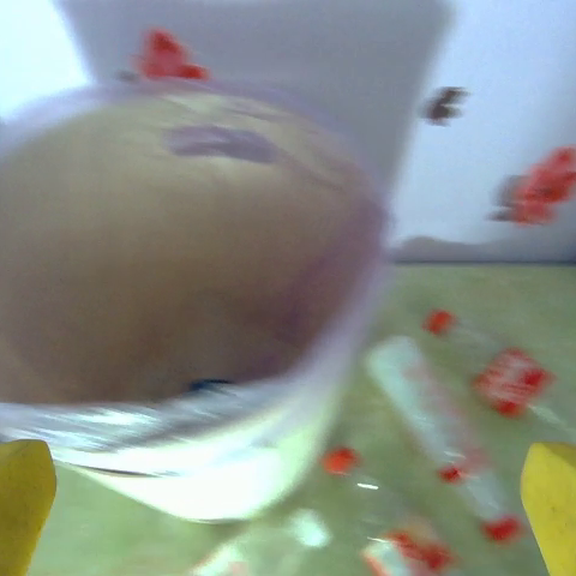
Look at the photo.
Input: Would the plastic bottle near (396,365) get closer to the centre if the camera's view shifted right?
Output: Yes.
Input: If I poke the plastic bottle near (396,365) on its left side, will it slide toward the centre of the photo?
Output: No.
